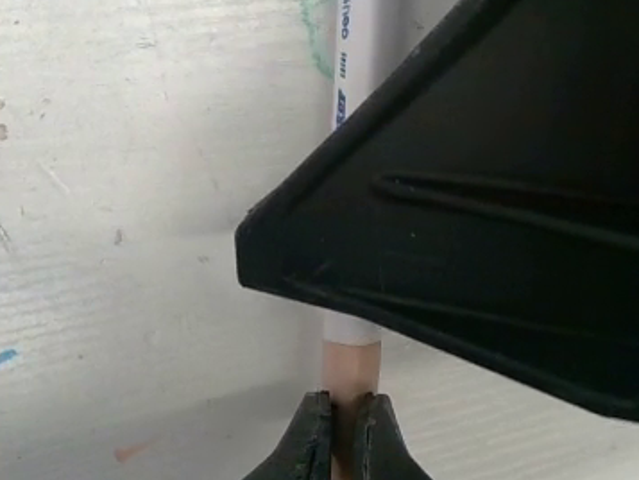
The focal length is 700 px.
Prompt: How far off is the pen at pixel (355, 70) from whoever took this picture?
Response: 14.7 cm.

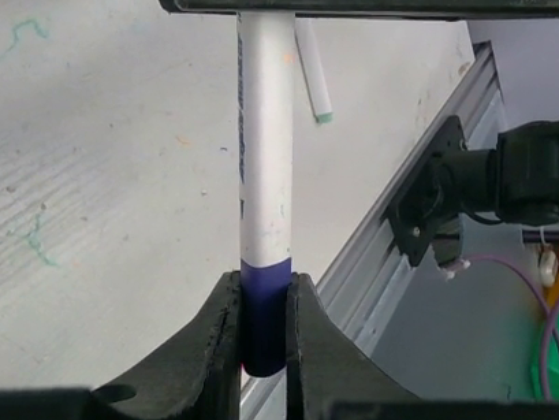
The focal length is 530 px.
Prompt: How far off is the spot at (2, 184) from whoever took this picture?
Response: 21.9 cm.

